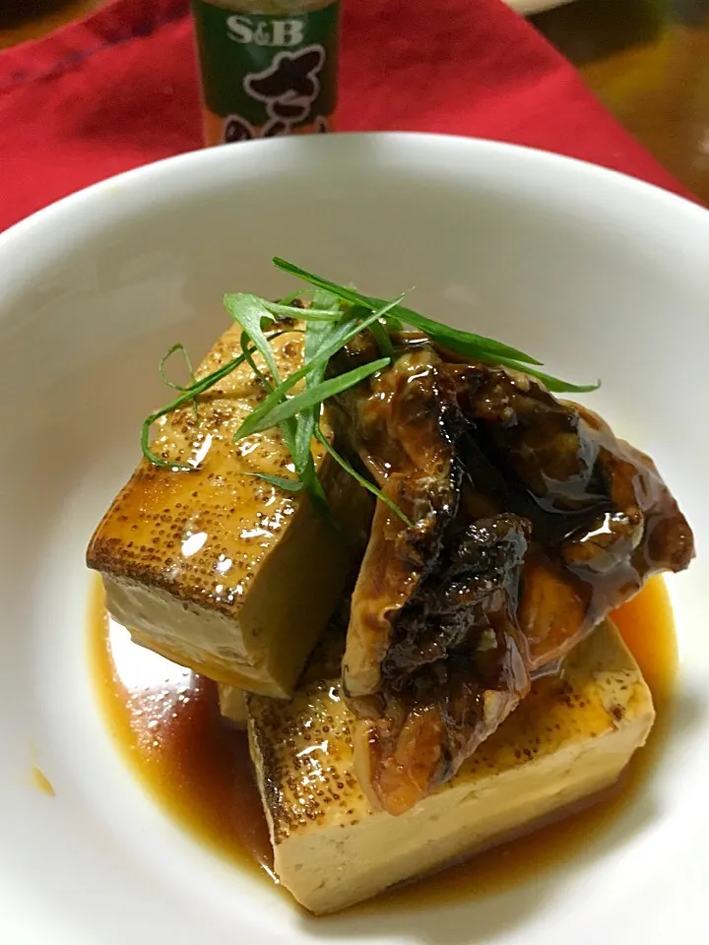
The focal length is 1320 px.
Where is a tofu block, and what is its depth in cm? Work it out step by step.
Pixel: (463, 808)
Endpoints: (271, 829), (652, 711)
Size in the image = √((652 − 271)² + (829 − 711)²) = 399 px
True size ≈ 6.5 cm
Depth = focal length × true size ÷ size in the image = 1320 × 6.5 ÷ 399 = 21.5 cm
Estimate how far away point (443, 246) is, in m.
0.27
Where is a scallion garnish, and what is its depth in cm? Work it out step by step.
Pixel: (318, 351)
Endpoints: (145, 422), (598, 383)
Size in the image = √((598 − 145)² + (422 − 383)²) = 455 px
True size ≈ 7.2 cm
Depth = focal length × true size ÷ size in the image = 1320 × 7.2 ÷ 455 = 20.9 cm
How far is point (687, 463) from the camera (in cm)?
26.2
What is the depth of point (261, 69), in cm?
25.0
